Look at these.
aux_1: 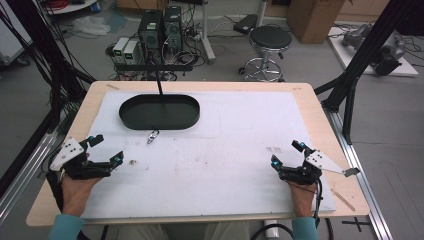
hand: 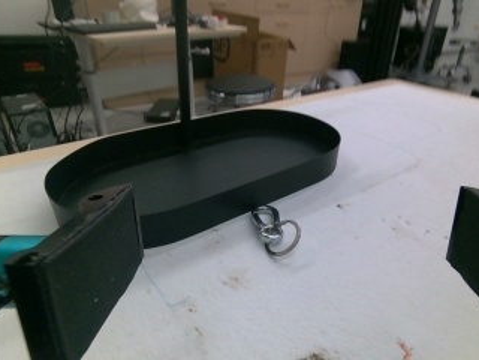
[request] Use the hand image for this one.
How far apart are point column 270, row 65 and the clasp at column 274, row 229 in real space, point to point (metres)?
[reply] 2.17
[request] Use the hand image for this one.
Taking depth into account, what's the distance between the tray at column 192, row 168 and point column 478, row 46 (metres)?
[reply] 4.94
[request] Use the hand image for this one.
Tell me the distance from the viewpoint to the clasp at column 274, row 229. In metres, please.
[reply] 0.25
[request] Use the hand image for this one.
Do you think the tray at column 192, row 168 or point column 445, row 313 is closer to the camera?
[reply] point column 445, row 313
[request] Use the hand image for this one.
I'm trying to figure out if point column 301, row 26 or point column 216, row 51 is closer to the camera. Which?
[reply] point column 216, row 51
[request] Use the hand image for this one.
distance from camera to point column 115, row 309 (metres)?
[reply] 0.20
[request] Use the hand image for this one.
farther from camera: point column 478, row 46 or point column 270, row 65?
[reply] point column 478, row 46
